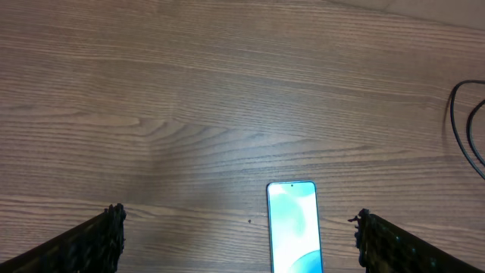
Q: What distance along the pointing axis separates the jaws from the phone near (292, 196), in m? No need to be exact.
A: Around 0.22m
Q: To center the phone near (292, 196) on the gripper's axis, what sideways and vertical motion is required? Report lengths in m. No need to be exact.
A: Right: 0.07m; down: 0.17m
